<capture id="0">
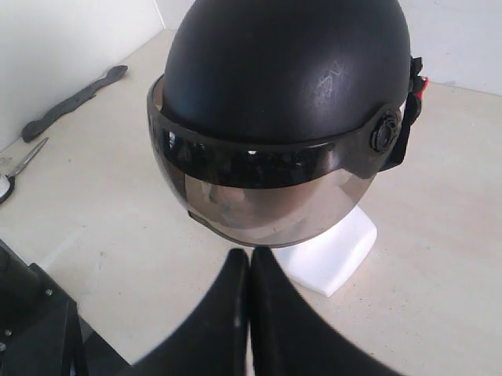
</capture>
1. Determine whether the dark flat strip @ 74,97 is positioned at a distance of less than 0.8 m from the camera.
No.
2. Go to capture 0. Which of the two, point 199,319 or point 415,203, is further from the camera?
Point 415,203.
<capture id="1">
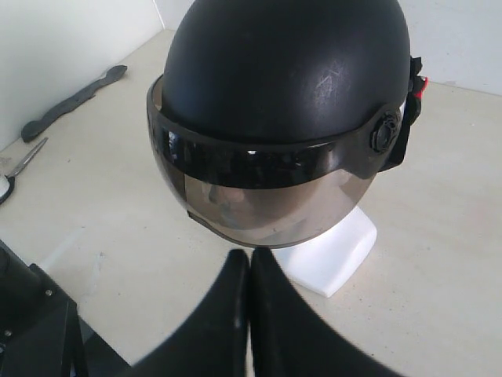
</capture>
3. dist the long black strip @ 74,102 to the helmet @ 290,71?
Approx. 0.87 m.
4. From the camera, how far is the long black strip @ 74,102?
Approx. 0.97 m.
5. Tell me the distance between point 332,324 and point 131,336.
Approx. 0.27 m.
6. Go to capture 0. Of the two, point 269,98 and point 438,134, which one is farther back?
Point 438,134.
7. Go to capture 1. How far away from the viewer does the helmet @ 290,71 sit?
Approx. 0.23 m.
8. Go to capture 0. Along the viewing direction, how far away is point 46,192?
Approx. 0.78 m.
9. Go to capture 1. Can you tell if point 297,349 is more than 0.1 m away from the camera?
No.
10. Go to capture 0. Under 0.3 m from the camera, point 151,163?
No.
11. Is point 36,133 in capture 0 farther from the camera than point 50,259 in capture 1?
Yes.
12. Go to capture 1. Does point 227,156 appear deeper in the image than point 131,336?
No.
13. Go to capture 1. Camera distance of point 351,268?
Approx. 0.52 m.
